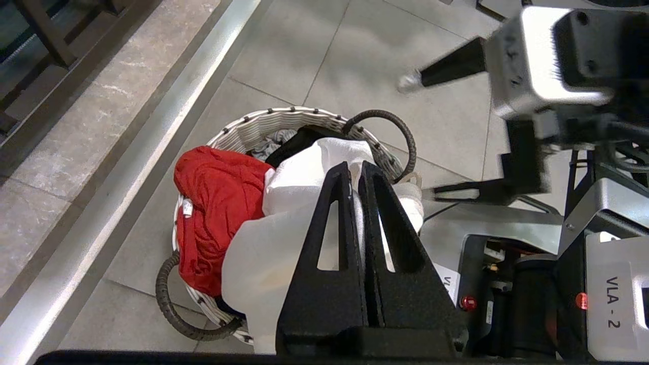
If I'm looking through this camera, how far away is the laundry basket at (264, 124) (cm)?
Maybe 56.8 centimeters.
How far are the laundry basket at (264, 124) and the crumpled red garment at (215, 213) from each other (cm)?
Looks like 19.8 centimeters.
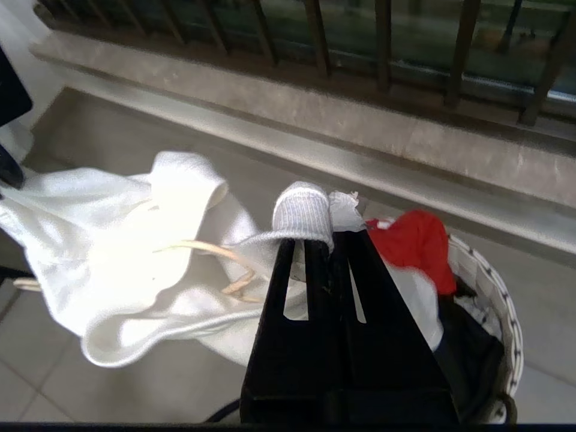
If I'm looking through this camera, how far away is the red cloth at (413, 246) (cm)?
Maybe 57.7 centimeters.
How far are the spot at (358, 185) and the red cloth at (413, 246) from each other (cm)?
Looks like 45.6 centimeters.
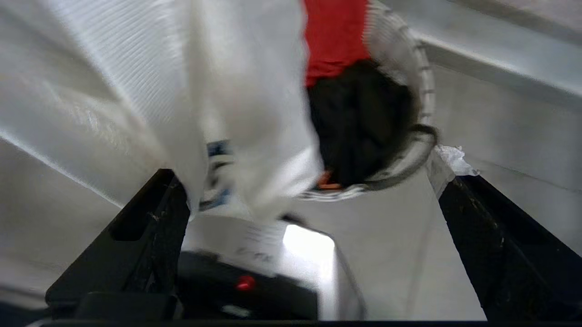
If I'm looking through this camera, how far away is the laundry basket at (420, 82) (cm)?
Maybe 48.7 centimeters.
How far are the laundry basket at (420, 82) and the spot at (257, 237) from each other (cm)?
Looks like 38.4 centimeters.
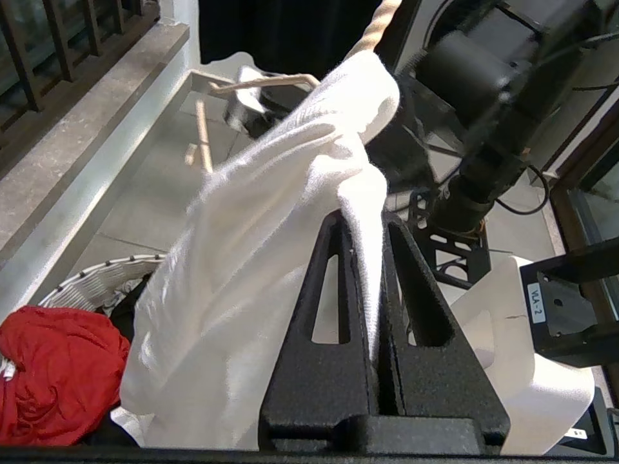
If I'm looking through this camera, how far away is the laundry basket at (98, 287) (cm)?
Maybe 73.8 centimeters.
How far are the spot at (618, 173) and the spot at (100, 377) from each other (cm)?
Looks like 170.0 centimeters.
